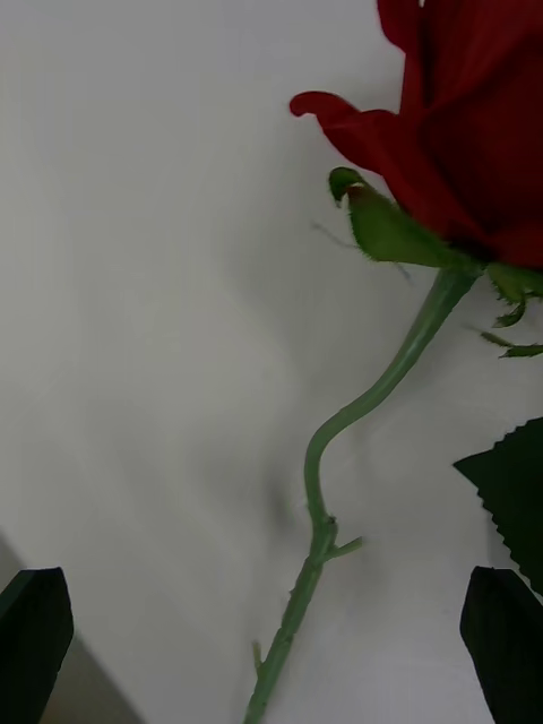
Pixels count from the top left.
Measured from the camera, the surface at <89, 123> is 0.14 metres away.
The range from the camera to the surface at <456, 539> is 0.15 metres.
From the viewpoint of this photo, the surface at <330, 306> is 0.14 metres away.
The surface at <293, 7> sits 0.13 metres from the camera.
